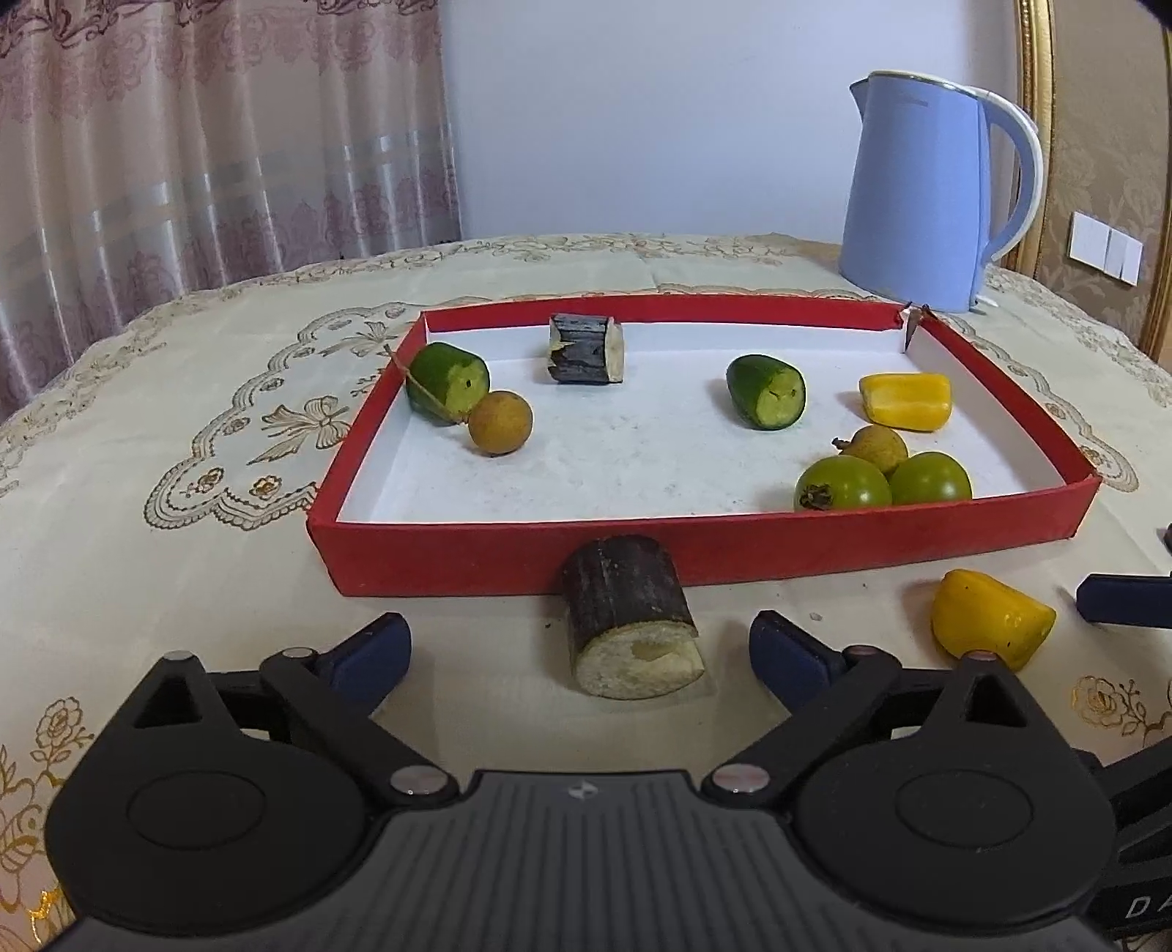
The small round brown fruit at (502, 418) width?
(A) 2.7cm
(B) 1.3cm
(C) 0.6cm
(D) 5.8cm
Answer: (A) 2.7cm
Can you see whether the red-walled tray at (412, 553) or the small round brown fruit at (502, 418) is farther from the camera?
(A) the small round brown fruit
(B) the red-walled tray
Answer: (A) the small round brown fruit
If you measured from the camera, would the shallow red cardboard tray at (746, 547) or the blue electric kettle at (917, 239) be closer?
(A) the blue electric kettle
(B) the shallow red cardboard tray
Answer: (B) the shallow red cardboard tray
